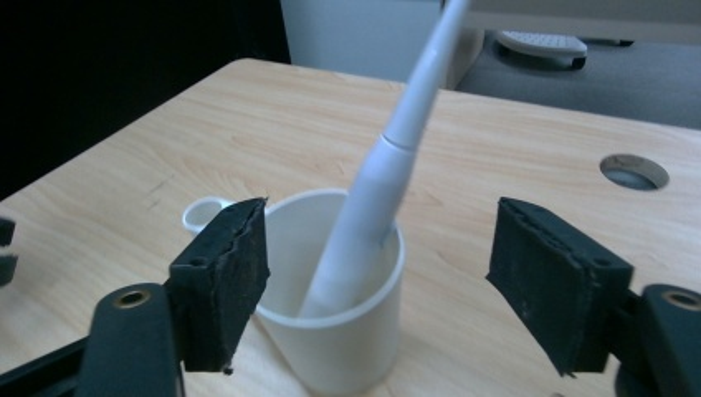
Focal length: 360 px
Comparing pixel (x=673, y=240) with the cup at (x=339, y=348), the object at greater depth is pixel (x=673, y=240).
The distance between the lens and pixel (x=516, y=280) is 8.8 cm.
Of pixel (x=376, y=220) and pixel (x=600, y=194), the more remote from the camera is pixel (x=600, y=194).
The scene depth at pixel (x=341, y=285) is 16.8 cm.
Between pixel (x=321, y=124) and pixel (x=508, y=282), the greater distance from the camera belongs to pixel (x=321, y=124).
